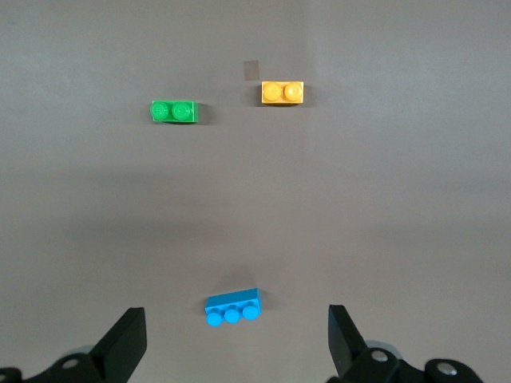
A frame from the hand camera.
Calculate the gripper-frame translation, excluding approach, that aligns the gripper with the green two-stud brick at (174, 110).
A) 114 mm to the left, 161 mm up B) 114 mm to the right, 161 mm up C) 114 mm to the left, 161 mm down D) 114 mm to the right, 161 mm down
A) 114 mm to the left, 161 mm up

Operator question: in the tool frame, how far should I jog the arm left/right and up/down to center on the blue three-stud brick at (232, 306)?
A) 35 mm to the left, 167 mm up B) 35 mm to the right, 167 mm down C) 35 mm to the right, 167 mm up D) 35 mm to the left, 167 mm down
D) 35 mm to the left, 167 mm down

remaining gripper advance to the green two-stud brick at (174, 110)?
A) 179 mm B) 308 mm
B) 308 mm

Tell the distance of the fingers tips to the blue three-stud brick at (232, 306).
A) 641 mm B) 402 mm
B) 402 mm

